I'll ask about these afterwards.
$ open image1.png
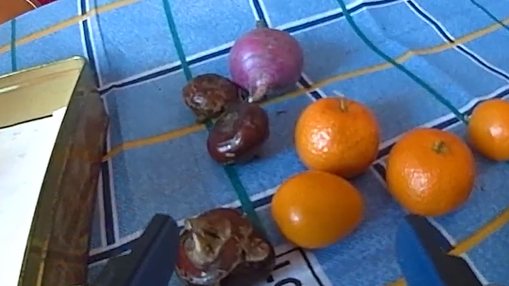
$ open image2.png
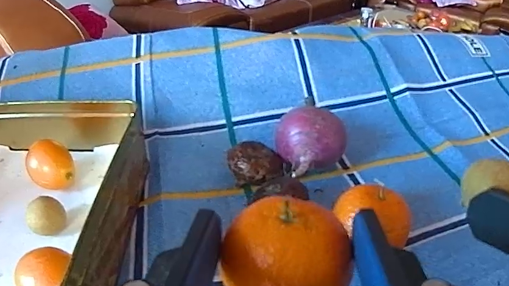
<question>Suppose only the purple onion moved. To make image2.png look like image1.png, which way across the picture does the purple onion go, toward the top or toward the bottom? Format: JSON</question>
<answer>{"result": "toward the top"}</answer>
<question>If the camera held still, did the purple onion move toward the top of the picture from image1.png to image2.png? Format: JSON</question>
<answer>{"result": "no"}</answer>
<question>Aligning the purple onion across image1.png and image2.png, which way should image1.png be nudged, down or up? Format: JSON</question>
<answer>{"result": "down"}</answer>
